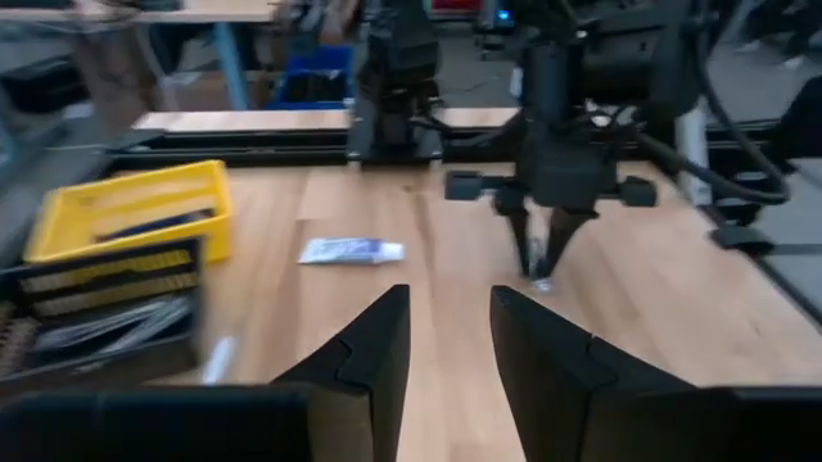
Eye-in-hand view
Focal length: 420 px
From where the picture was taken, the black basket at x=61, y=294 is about 338 millimeters away.
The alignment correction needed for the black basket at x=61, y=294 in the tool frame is 301 millimeters left and 106 millimeters down.
